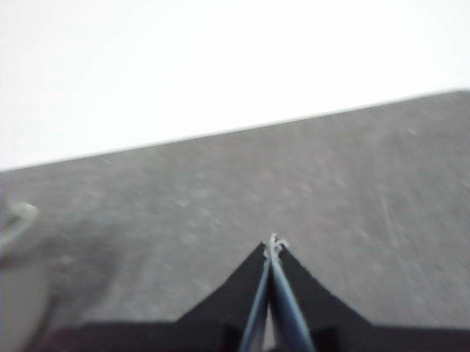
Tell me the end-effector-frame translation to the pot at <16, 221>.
22 centimetres left, 8 centimetres down, 17 centimetres forward.

